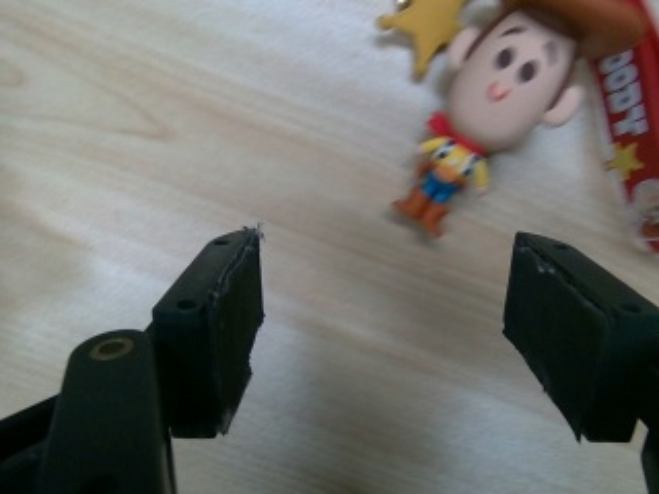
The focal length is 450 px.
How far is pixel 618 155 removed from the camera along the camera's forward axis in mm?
119

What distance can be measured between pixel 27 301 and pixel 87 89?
0.224 feet

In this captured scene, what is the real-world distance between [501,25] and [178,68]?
0.092 metres

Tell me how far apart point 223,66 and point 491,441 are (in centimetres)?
13.7

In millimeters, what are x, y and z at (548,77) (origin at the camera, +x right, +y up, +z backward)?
(52, 40, -103)

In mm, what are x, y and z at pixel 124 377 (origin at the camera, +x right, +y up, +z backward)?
(-28, -18, -61)

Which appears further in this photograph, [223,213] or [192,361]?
[223,213]

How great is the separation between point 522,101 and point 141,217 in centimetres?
11.1

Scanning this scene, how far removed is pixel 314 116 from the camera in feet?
0.433

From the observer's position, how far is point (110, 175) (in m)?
0.138

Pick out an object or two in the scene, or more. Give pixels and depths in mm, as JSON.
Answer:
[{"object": "small cowboy figure keychain", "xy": [487, 114], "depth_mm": 108}]

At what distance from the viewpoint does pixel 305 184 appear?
0.437ft

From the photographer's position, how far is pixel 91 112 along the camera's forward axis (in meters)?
0.138

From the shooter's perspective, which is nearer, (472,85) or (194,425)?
(194,425)

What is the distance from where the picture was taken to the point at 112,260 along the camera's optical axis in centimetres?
13.9

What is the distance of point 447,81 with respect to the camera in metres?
0.128

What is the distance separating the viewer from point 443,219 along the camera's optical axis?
13.0 centimetres

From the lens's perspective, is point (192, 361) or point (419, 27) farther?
point (419, 27)
